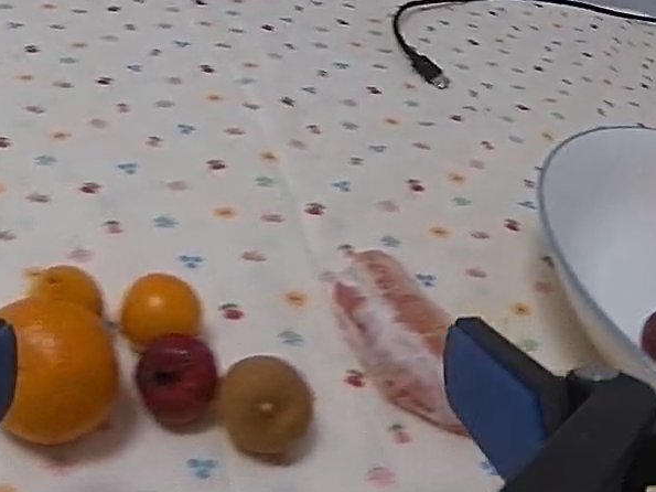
the small brown fruit at (x=265, y=397) grasp width: 25mm
the small dark red fruit at (x=173, y=376) breadth: 23mm
depth at the white plate: 339mm
